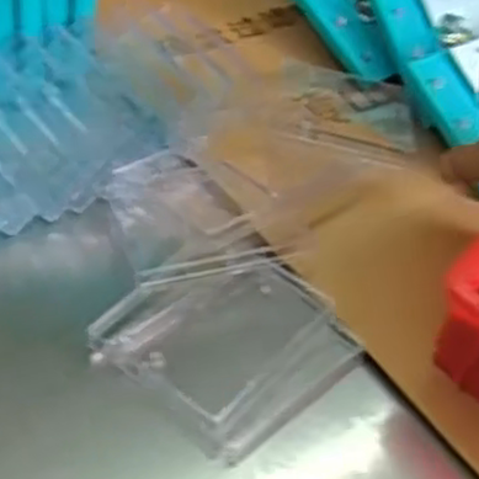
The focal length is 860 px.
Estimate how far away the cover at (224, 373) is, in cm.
44.0
